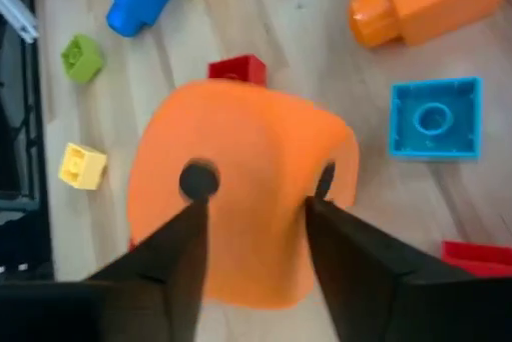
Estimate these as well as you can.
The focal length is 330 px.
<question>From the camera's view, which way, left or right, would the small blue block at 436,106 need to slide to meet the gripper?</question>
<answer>left</answer>
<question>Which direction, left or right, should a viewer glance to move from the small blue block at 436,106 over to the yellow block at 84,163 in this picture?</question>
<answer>left</answer>
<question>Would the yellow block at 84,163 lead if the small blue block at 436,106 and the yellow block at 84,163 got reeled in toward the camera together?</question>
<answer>no</answer>
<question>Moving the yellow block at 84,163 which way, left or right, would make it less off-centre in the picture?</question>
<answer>right</answer>
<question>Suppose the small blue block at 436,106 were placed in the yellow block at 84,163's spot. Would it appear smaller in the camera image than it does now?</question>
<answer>yes</answer>
